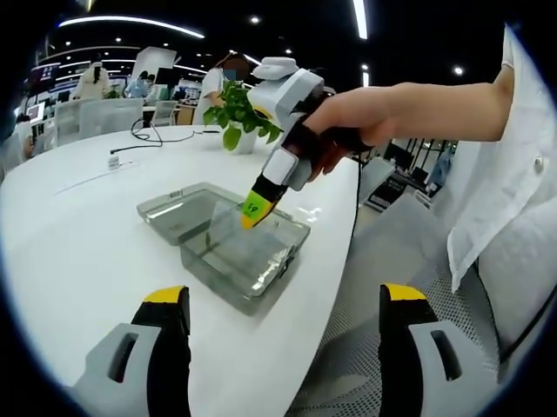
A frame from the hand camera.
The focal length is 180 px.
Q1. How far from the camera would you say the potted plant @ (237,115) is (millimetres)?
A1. 619 mm

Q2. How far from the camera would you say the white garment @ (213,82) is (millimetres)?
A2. 1242 mm

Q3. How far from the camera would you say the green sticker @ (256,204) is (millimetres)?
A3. 181 mm

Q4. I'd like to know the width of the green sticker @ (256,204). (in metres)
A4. 0.023 m

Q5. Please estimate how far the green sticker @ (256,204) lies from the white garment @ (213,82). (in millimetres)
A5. 1626 mm

